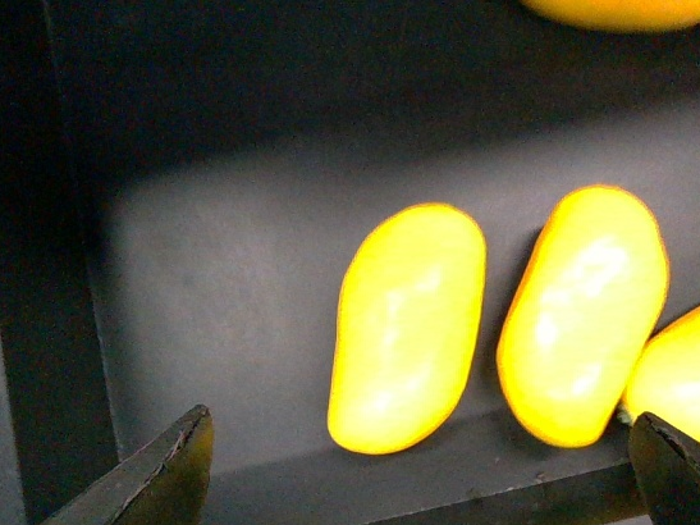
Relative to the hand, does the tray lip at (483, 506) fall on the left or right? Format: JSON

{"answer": "right"}

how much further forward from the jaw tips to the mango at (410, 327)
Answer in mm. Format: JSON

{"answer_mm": 79}

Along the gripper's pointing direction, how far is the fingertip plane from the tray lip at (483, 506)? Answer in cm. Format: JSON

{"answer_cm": 5.7}

